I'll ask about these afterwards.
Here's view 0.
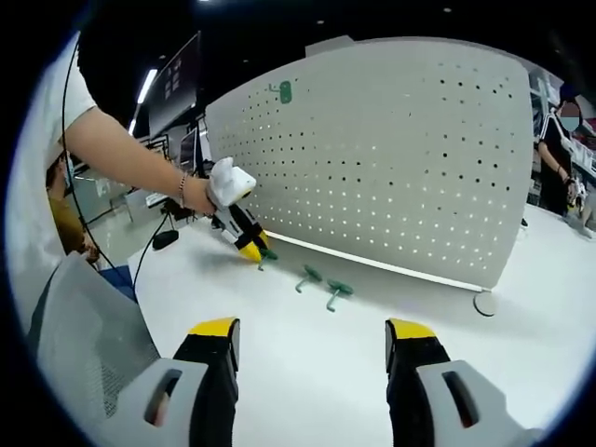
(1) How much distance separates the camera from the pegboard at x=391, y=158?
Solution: ~25.0cm
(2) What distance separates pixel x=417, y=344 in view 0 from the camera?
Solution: ~7.3cm
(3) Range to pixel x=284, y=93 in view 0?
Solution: ~29.4cm
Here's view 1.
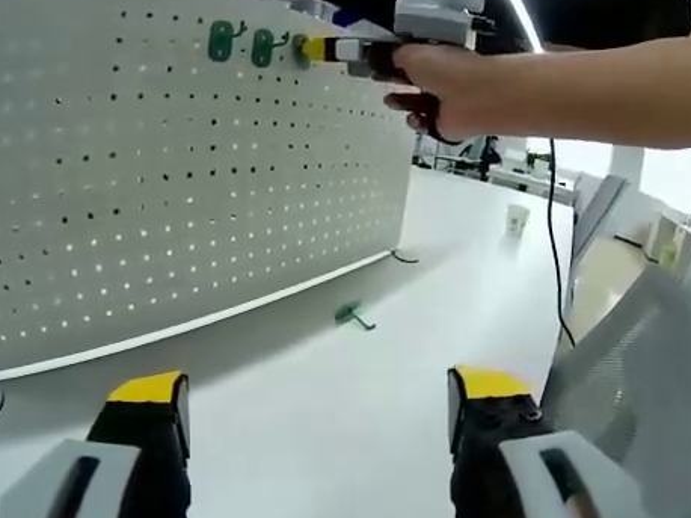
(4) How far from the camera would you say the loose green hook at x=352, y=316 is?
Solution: ~41.6cm
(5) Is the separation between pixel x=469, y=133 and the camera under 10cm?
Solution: no
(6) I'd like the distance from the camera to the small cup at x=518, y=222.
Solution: ~82.8cm
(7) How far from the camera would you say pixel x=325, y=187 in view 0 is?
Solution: ~33.7cm
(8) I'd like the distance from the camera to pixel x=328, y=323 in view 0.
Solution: ~24.3cm
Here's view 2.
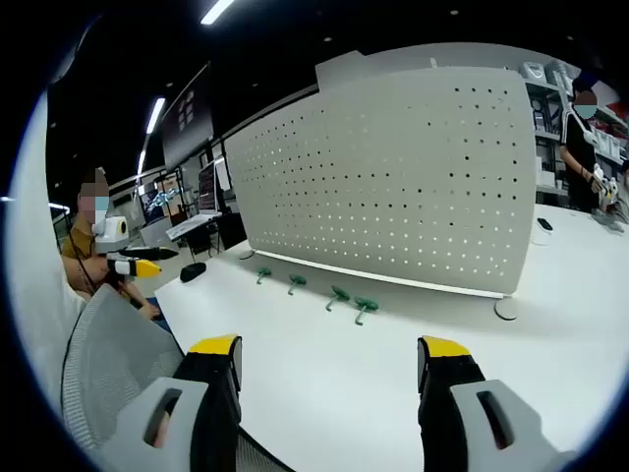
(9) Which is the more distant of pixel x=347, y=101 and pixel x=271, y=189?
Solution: pixel x=271, y=189
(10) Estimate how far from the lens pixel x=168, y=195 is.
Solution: ~341.9cm
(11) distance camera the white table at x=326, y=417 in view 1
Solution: ~26.3cm
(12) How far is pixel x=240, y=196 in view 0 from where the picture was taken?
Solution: ~32.0cm
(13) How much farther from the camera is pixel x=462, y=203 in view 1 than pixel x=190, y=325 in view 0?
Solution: 94.6cm
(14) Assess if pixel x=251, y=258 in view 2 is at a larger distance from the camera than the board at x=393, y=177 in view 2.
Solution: yes
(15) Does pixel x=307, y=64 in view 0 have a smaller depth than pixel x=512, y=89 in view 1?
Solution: no
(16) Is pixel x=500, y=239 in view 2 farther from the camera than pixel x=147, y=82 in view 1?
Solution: yes
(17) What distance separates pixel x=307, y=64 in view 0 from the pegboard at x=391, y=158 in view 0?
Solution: ~21.2cm
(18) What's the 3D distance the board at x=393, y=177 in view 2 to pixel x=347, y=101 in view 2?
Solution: ~15.2cm
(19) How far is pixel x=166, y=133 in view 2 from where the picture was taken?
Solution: ~76.9cm
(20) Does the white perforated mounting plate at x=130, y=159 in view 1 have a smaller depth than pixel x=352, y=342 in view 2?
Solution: yes
